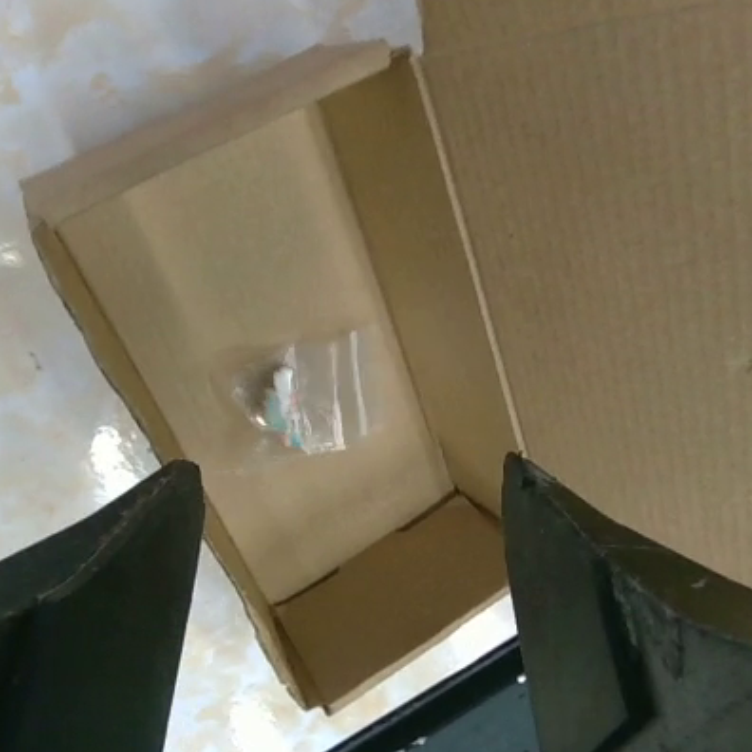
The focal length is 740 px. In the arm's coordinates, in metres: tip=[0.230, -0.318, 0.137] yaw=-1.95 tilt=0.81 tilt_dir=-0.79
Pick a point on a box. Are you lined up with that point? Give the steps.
Box: pixel (631, 221)
Going straight down, the gripper lands at: (222, 391)
Offset right in the image ≈ 0.072 m
Offset up in the image ≈ 0.052 m
Image right, in the arm's axes = (cos(yaw), sin(yaw)) = (cos(-1.95), sin(-1.95)) = (-0.370, -0.929)
Image up, in the arm's axes = (-sin(yaw), cos(yaw)) = (0.929, -0.370)
Move = offset right · image right + offset up · image up = 0.072 · (-0.370, -0.929) + 0.052 · (0.929, -0.370) = (0.022, -0.086) m
New position = tip + move = (0.230, -0.318) + (0.022, -0.086) = (0.252, -0.404) m
Length of the move = √(0.022² + (-0.086)²) = 0.089 m
Lined up (within 0.02 m)? 0.089 ≥ 0.02, so no
